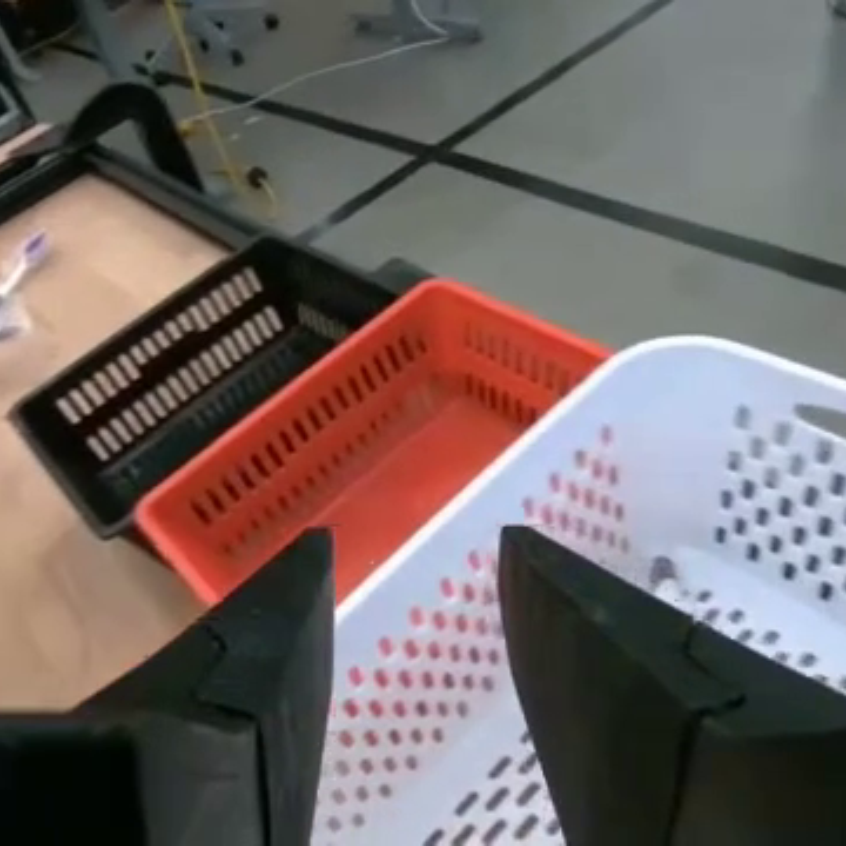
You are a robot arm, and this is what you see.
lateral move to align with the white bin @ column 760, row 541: Right 11.8 cm.
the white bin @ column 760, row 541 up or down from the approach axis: Down.
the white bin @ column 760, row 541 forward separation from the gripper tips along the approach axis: 11.0 cm.
